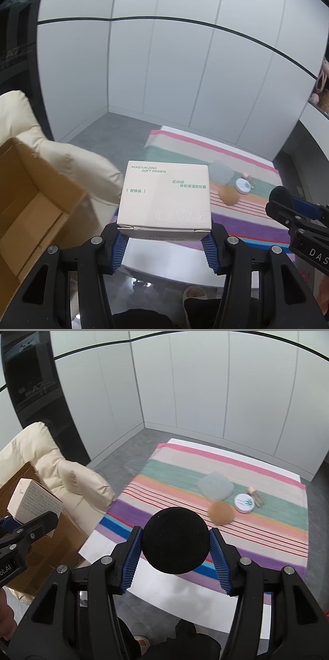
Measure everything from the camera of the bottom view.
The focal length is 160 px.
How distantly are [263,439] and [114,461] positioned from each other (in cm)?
128.5

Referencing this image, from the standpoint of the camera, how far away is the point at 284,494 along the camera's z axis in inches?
14.97

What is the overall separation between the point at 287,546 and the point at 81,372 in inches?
58.03

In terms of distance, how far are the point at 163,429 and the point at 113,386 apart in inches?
27.17

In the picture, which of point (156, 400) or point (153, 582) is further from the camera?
point (156, 400)

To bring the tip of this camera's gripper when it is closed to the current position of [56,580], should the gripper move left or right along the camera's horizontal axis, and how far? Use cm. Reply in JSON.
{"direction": "left", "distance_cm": 6.2}

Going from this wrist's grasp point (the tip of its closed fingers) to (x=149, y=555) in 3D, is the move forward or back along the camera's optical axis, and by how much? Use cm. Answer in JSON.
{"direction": "back", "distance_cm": 2.0}

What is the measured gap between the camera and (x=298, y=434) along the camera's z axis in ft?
2.474

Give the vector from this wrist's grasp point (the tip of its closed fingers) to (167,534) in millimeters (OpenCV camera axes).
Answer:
(-7, -4, -19)

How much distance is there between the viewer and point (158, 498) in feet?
1.416

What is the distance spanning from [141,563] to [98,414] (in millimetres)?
1245

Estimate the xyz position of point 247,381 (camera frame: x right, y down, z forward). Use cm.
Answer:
(55.5, -78.0, 73.9)

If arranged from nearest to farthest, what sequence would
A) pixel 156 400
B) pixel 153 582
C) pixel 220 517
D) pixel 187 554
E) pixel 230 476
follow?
pixel 187 554 → pixel 153 582 → pixel 220 517 → pixel 230 476 → pixel 156 400

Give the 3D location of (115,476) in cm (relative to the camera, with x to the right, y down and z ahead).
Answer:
(-39.4, -15.1, 120.4)

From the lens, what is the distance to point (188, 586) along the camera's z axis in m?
0.281

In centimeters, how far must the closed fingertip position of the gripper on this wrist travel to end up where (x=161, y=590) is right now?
22.6

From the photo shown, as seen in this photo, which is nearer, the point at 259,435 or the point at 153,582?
the point at 153,582

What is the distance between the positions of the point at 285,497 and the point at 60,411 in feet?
4.404

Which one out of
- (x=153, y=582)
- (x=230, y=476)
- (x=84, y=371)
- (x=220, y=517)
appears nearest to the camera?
(x=153, y=582)

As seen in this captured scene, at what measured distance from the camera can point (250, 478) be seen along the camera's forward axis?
0.435 meters

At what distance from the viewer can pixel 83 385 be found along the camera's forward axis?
33.15 inches

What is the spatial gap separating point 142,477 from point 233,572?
0.449 metres

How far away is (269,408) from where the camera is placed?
0.783 metres

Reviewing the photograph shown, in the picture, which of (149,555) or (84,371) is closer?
(149,555)

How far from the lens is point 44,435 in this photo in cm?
48.4

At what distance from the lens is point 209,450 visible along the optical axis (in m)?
0.541

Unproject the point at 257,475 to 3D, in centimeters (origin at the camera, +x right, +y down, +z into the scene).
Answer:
(30.0, -6.1, 43.9)
